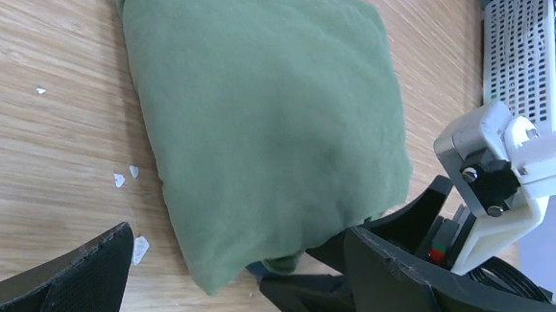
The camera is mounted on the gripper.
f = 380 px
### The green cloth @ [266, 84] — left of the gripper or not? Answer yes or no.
No

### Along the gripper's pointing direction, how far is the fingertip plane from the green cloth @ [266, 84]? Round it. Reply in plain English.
Along where the gripper points, the separation between its tips and the green cloth @ [266, 84] is 5 in.

